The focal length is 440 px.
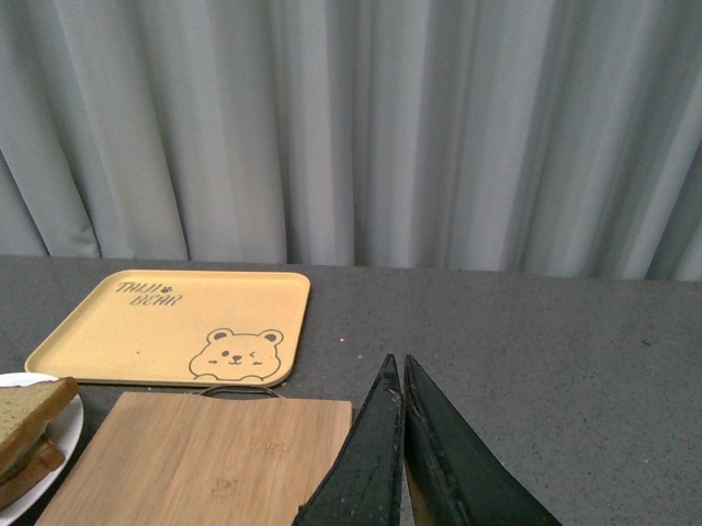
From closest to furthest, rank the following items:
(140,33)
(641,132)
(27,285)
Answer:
(140,33) < (641,132) < (27,285)

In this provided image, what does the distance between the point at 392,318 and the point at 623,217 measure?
39.3cm

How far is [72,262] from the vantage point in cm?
71.5

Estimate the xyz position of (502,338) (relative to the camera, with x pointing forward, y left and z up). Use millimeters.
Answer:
(547, -190, -88)

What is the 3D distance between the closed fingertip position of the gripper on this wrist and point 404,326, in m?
0.48

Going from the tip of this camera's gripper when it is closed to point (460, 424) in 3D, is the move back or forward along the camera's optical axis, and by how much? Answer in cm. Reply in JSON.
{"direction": "back", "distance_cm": 2.4}

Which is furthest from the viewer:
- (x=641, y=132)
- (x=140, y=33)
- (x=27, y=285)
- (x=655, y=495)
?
(x=27, y=285)

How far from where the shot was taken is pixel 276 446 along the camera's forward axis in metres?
0.39

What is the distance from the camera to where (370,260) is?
29.23 inches

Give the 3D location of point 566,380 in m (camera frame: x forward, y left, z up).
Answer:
(0.483, -0.239, -0.126)

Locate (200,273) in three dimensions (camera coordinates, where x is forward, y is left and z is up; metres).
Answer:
(0.674, 0.234, -0.008)

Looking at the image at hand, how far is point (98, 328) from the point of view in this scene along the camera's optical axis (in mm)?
567

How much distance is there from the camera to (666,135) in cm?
58.1

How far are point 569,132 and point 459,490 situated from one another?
0.66 meters

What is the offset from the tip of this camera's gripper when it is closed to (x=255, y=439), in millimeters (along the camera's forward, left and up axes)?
(300, 96, -136)

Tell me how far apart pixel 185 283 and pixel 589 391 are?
0.56 metres

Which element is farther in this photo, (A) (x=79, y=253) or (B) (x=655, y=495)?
(A) (x=79, y=253)

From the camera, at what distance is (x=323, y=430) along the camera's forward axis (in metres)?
0.41

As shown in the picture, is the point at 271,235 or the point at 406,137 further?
the point at 271,235

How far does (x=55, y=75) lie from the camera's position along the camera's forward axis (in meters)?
0.59

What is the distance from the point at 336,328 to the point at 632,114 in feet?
1.57

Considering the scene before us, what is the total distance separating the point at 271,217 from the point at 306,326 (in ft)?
0.64

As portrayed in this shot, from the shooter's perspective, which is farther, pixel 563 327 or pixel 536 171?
pixel 536 171

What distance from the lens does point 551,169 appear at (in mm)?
645

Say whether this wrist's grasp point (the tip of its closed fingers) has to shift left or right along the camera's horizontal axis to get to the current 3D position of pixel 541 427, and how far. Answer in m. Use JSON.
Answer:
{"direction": "right", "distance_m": 0.179}

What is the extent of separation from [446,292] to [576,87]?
327 mm

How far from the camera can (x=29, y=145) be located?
613 mm
